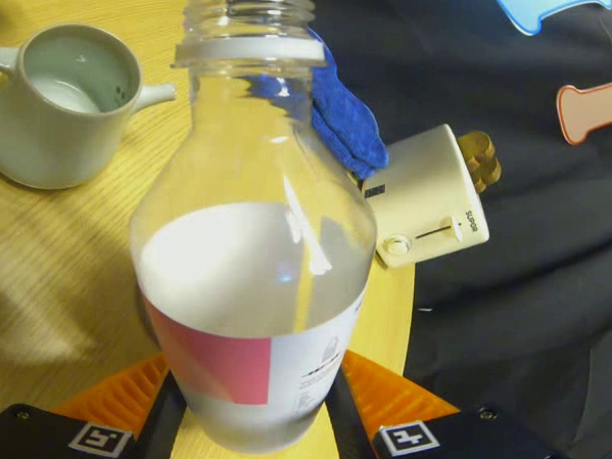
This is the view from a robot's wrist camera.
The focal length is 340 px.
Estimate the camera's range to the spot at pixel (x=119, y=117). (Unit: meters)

The spot at pixel (x=119, y=117) sits about 0.13 meters away.

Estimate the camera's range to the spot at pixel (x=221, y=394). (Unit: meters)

The spot at pixel (x=221, y=394) sits about 0.09 meters away.

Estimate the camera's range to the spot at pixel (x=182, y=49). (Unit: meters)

The spot at pixel (x=182, y=49) sits about 0.06 meters away.

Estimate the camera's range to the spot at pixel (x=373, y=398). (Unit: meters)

The spot at pixel (x=373, y=398) sits about 0.10 meters away.

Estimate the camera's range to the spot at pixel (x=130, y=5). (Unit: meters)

The spot at pixel (x=130, y=5) sits about 0.21 meters away.

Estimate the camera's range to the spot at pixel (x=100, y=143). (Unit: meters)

The spot at pixel (x=100, y=143) sits about 0.14 meters away.

